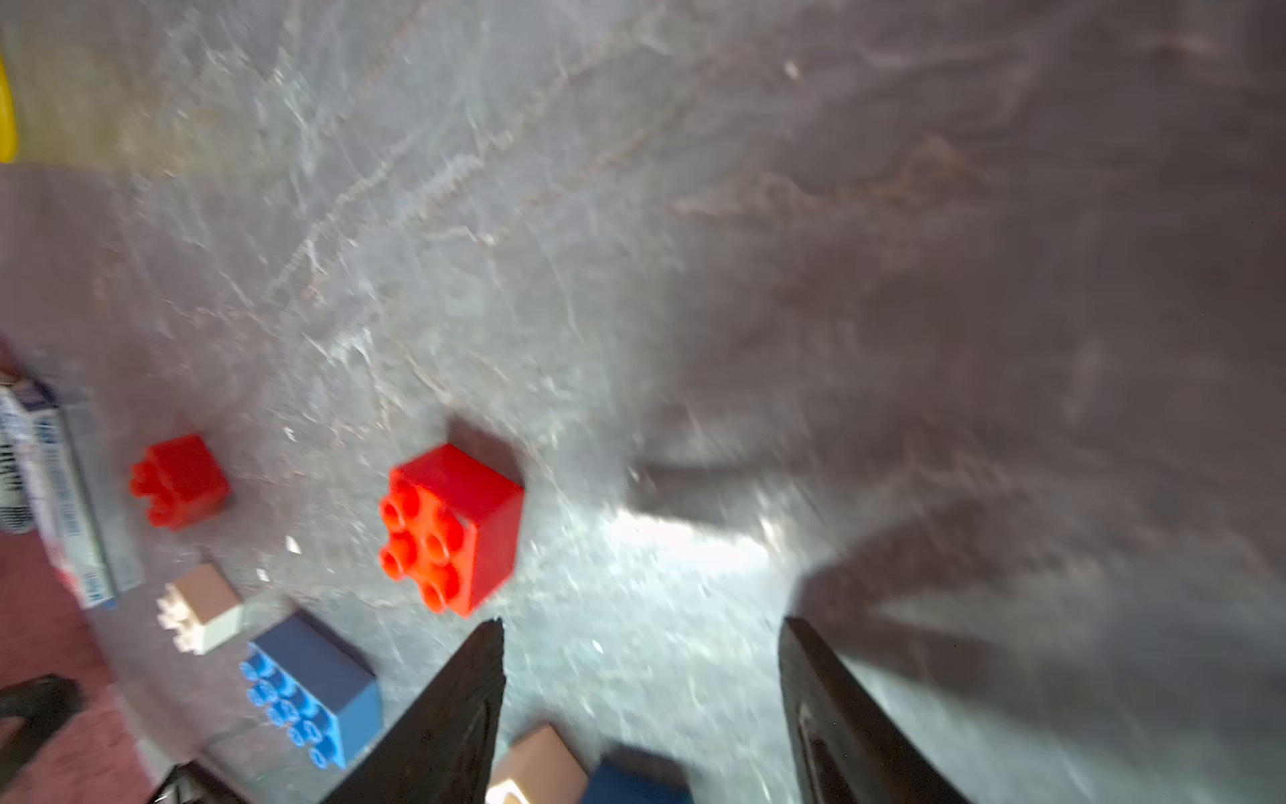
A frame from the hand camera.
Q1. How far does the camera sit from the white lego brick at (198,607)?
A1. 24.6 cm.

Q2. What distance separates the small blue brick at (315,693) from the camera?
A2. 19.4 cm.

